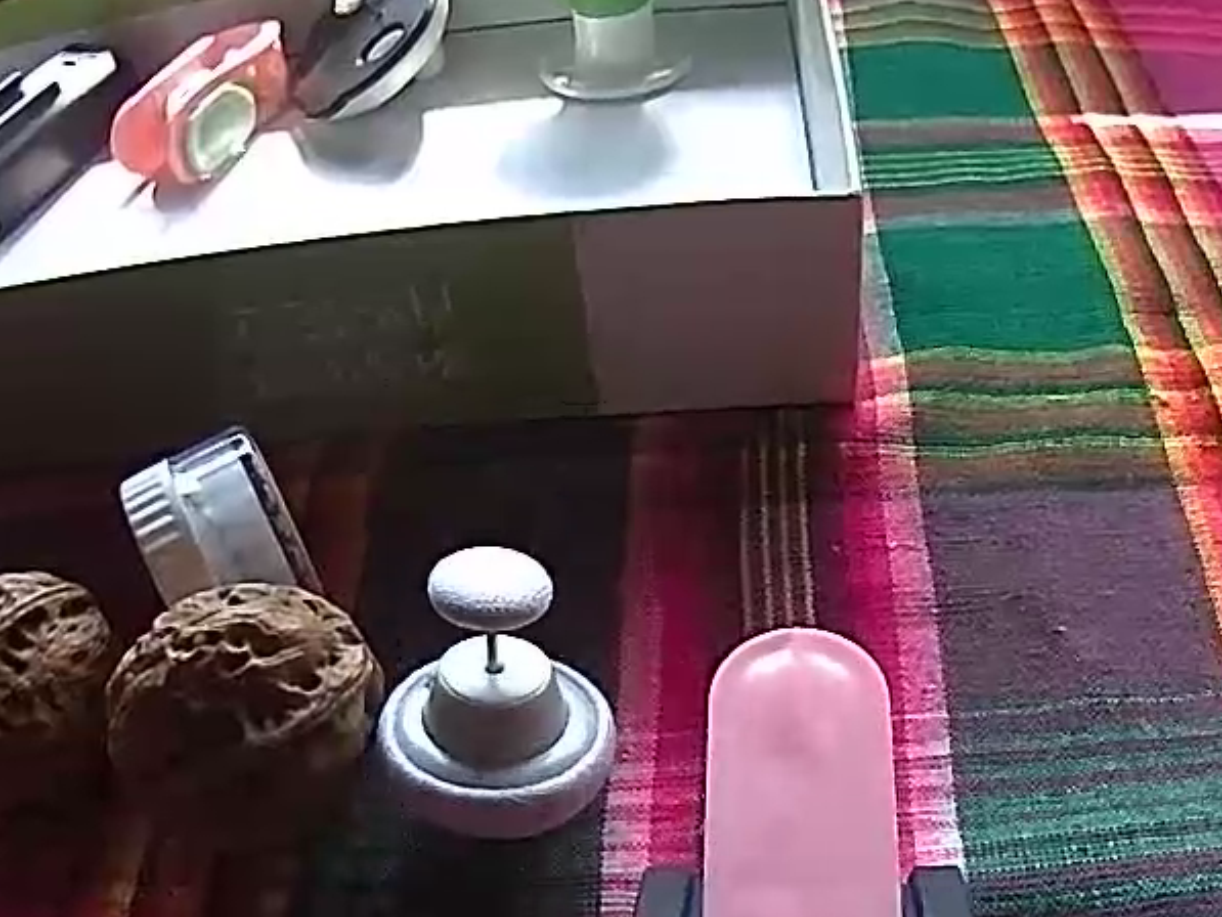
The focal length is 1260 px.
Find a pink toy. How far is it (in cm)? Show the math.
Pixel: (799, 733)
Opposite edges: (703, 880), (901, 880)
Span in the image = 901 − 703 = 198 px
Physical span ≈ 1.8 cm
Distance from the camera = focal length × physical span ÷ span in the image = 1260 × 1.8 ÷ 198 = 11.5 cm
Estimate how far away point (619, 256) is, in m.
0.160
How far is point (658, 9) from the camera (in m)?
0.272
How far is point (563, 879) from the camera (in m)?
0.136
